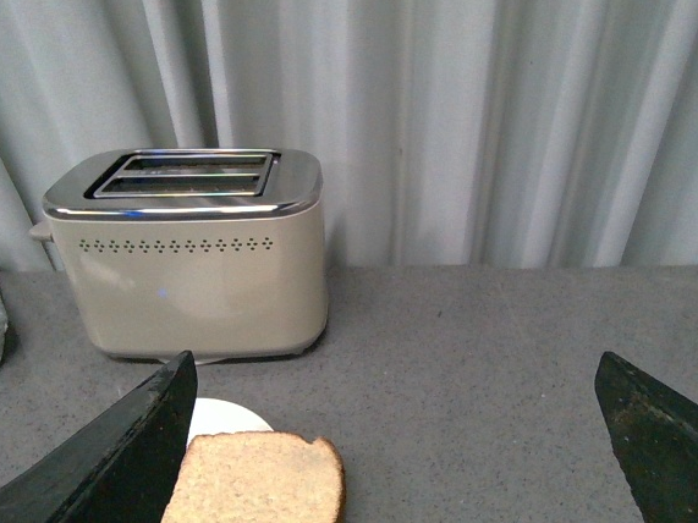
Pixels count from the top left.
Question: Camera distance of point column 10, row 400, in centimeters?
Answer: 46.7 centimeters

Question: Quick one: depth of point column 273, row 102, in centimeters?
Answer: 62.1 centimeters

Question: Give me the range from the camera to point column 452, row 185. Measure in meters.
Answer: 0.621 meters

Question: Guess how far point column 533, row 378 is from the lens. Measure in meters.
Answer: 0.490 meters

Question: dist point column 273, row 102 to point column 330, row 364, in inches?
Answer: 13.4 inches

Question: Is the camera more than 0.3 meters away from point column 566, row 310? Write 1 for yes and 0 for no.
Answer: 1

